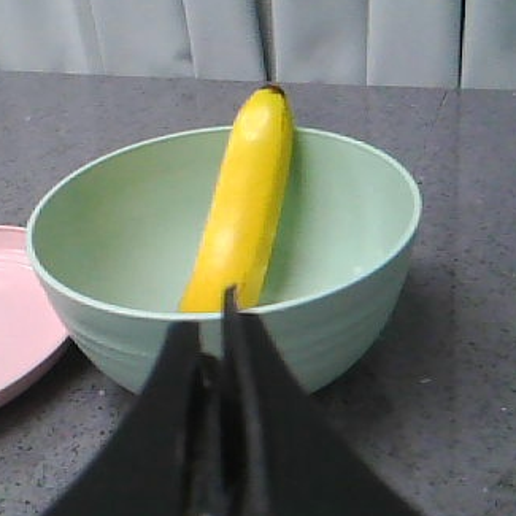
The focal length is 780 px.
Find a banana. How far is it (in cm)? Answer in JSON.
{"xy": [234, 253], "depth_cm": 42.2}
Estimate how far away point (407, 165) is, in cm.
63.7
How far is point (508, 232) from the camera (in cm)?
52.9
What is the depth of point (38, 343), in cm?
45.0
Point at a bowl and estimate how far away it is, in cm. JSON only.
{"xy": [115, 234], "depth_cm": 46.5}
